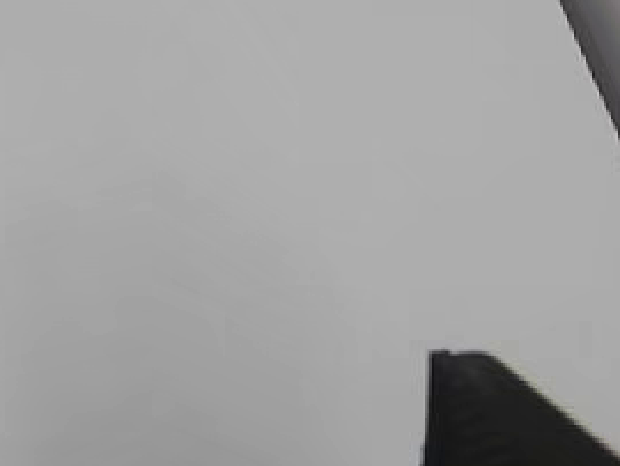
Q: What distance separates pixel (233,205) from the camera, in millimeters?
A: 445 mm.
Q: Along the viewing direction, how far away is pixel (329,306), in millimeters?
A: 427 mm.
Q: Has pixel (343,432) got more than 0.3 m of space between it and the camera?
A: Yes.
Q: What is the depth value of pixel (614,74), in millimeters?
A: 545 mm.
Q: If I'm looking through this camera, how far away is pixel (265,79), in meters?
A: 0.487 m.
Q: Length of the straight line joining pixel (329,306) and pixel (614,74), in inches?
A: 8.0 in.
